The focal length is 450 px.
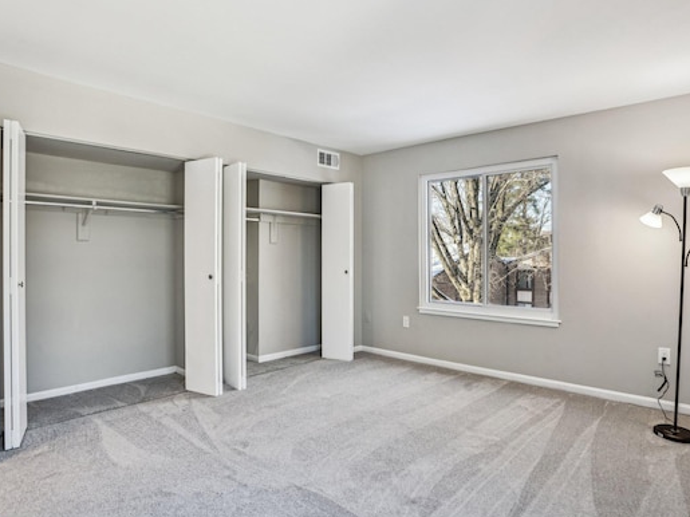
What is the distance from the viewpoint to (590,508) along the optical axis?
81.7 inches

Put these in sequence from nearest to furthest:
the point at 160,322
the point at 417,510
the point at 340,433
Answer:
the point at 417,510, the point at 340,433, the point at 160,322

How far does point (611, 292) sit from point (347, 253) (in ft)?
8.62

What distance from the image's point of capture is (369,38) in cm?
260

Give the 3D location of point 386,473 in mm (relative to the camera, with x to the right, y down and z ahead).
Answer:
(234, 1195, 2472)

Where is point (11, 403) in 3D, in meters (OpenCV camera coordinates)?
(-1.99, 0.87, 2.80)

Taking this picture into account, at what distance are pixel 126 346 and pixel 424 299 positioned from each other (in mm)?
3064

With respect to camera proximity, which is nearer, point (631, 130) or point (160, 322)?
point (631, 130)

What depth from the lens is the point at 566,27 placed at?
2398mm

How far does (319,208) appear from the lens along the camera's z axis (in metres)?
5.67

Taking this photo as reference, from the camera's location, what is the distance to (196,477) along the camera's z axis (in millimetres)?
2485

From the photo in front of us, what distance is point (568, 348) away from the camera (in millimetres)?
3853

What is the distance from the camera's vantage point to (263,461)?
8.71 ft

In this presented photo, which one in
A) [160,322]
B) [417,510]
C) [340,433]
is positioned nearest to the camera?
[417,510]

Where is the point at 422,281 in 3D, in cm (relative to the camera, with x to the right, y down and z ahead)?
(88, 26, 501)

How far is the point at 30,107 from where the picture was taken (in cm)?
322

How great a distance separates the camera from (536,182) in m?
4.17

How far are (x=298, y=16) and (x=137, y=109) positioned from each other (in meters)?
1.92

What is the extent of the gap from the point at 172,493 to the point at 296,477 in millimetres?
628

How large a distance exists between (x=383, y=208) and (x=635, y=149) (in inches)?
105

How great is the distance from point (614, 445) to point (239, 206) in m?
3.34

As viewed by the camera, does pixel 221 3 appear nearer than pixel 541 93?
Yes

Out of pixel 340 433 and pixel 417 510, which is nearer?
pixel 417 510
